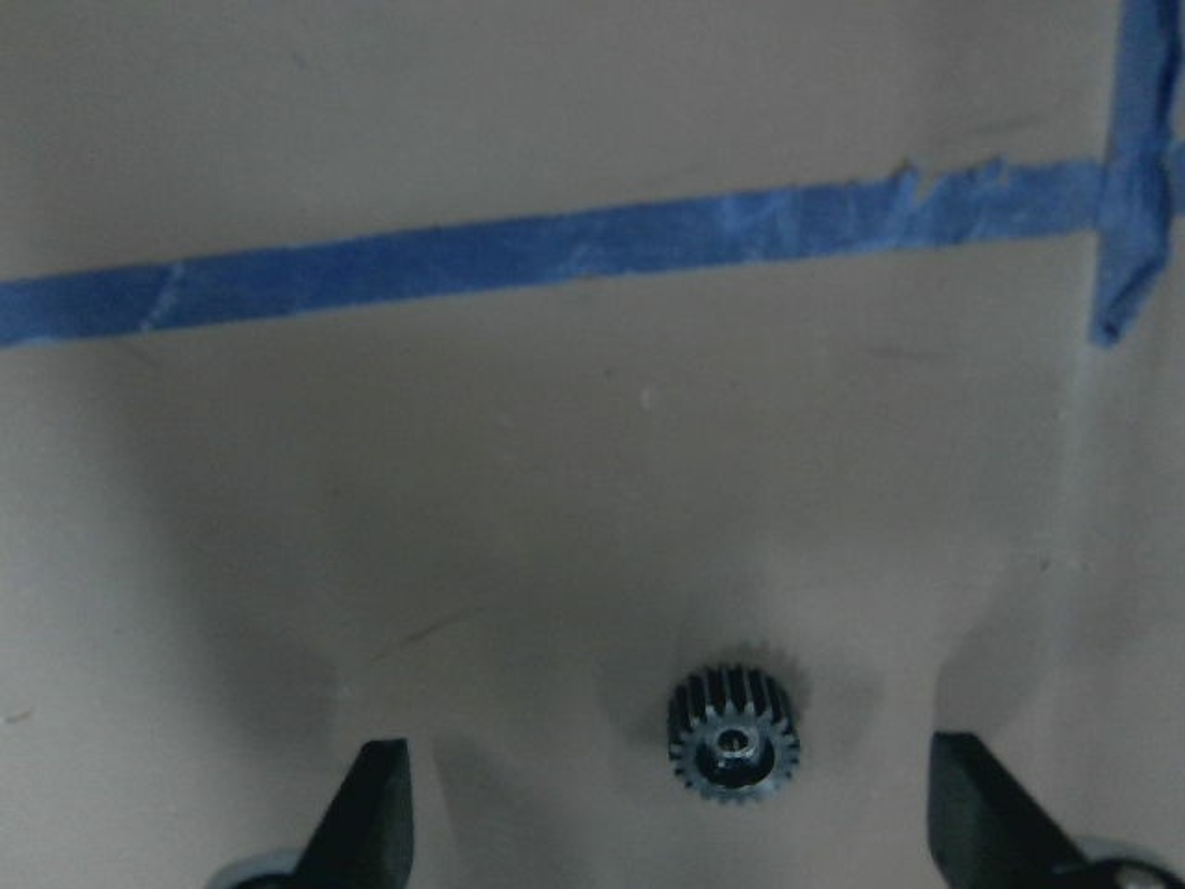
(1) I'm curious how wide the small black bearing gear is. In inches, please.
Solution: 0.8
